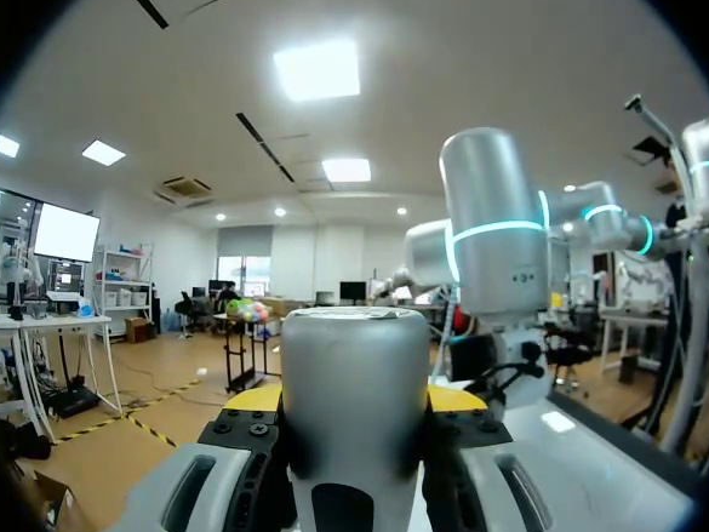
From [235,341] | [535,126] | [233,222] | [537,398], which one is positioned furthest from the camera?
[233,222]

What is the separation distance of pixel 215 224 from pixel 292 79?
4.419 m

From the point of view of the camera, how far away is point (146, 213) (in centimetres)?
357.8

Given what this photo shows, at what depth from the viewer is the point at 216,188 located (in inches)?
141.78

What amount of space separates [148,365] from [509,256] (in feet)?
11.350

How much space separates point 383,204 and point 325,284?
185.6 cm

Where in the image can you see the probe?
(355, 354)

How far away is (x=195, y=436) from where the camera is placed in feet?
3.816

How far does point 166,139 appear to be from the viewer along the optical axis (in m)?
2.051

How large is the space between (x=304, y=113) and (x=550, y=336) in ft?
10.866

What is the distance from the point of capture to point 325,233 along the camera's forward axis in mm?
5048

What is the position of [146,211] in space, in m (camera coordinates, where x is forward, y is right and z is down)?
(3.579, -3.926, -1.075)

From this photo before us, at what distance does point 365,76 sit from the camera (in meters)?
1.643

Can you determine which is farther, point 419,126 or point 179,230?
point 179,230

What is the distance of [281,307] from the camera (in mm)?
2712

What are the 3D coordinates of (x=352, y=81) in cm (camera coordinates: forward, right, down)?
(164.2, -2.7, -145.2)

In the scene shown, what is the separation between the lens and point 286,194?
160.15 inches

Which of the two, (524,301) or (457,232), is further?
(457,232)
